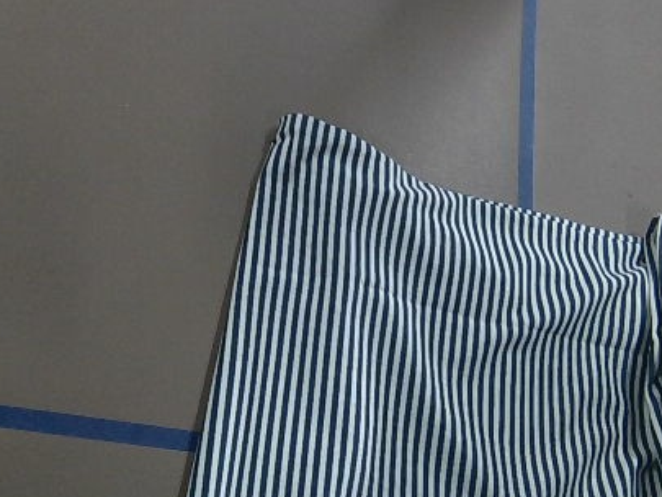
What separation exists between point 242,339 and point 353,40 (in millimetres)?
196

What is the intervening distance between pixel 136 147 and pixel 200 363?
11.9cm

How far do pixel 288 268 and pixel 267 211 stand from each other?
0.111ft

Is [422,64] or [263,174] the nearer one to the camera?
[263,174]

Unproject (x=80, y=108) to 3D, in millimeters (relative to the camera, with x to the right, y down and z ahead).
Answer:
(-130, -73, 398)

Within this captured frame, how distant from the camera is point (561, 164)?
0.477 metres

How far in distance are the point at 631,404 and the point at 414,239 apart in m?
0.159

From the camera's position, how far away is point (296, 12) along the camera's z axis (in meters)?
0.456

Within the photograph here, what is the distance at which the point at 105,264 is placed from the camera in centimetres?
37.6

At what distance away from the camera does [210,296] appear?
0.386 meters

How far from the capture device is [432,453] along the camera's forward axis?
1.288 ft

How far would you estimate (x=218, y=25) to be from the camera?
437 mm

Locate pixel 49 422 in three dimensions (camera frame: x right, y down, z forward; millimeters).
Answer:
(-130, 80, 345)

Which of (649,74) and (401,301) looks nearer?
(401,301)

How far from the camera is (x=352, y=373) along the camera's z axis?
0.387 m

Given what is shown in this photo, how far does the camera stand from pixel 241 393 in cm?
37.1

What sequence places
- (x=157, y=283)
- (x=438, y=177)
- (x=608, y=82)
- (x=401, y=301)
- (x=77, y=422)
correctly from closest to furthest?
1. (x=77, y=422)
2. (x=157, y=283)
3. (x=401, y=301)
4. (x=438, y=177)
5. (x=608, y=82)

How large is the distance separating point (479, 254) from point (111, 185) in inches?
8.03

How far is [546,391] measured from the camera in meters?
0.422

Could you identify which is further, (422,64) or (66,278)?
(422,64)

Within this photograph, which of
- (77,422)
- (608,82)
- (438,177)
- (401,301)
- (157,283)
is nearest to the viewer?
(77,422)

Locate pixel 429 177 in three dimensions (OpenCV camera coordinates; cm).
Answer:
(5.7, -4.1, 44.8)

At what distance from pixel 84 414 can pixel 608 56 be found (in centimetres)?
39.8
